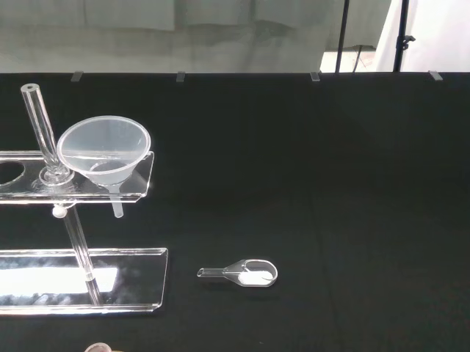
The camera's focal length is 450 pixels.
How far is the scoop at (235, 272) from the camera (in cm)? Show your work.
True span ≈ 10.6 cm
Endpoints: (197, 272), (277, 272)
Apparent span = 277 − 197 = 80 px
Distance from the camera = focal length × true span ÷ apparent span = 450 × 10.6 ÷ 80 = 59.6 cm
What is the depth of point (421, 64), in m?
1.25
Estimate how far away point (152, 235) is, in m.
0.66
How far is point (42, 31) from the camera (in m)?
1.21
